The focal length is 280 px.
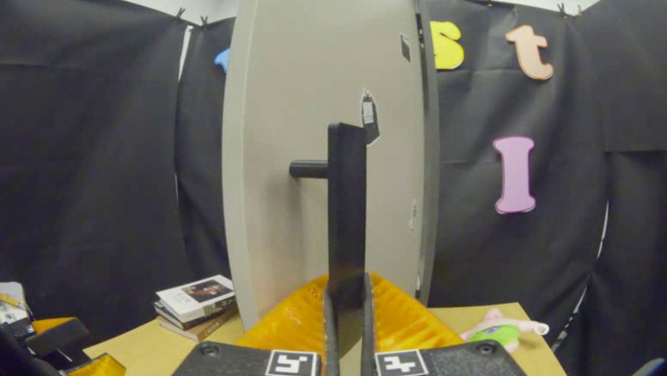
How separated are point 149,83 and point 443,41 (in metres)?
1.272

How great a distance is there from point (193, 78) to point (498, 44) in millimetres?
1347

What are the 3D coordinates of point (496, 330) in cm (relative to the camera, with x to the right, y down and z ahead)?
(43.4, 45.6, 56.1)

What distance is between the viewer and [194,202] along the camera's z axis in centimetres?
109.7

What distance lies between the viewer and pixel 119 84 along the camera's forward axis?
833mm

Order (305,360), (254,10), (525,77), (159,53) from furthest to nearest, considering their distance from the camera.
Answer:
(159,53), (525,77), (254,10), (305,360)

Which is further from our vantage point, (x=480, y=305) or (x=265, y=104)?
(x=480, y=305)

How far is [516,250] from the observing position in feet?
2.797

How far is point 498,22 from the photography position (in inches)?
30.78

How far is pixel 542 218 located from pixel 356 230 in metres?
1.023

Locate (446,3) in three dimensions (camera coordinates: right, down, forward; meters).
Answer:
(0.477, -0.885, 0.844)

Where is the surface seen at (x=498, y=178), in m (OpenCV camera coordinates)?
(0.587, -0.029, 0.851)

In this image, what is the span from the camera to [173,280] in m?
1.054

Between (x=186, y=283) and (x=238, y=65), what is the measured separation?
1.333m

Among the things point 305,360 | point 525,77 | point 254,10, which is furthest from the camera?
point 525,77

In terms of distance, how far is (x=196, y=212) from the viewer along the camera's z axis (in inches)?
43.46

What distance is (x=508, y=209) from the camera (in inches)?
33.25

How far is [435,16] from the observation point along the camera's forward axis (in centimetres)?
86.5

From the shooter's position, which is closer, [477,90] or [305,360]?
[305,360]

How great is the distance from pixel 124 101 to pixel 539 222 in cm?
175.7

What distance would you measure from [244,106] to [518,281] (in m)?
1.180

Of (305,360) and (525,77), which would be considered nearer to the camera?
(305,360)

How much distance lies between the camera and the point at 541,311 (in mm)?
845
